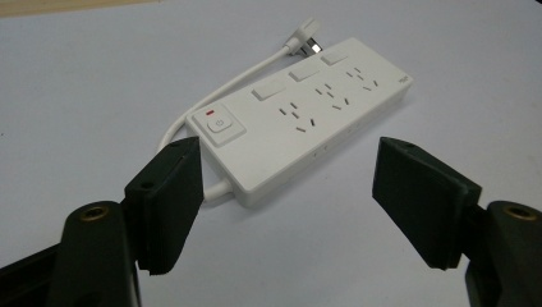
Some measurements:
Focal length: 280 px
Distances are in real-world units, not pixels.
Between the spot at (x=510, y=44) and the spot at (x=15, y=236), the distance is 0.583m.
From the lens, the spot at (x=359, y=187) is about 0.230m away.
As for the spot at (x=510, y=44) and the spot at (x=168, y=182), the farther away is the spot at (x=510, y=44).
In this image, the depth of the spot at (x=127, y=179) is roughly 0.213m.
The spot at (x=308, y=152) lies at roughly 0.216m from the camera.
From the viewpoint of this photo, the spot at (x=15, y=236) is 0.182m away.
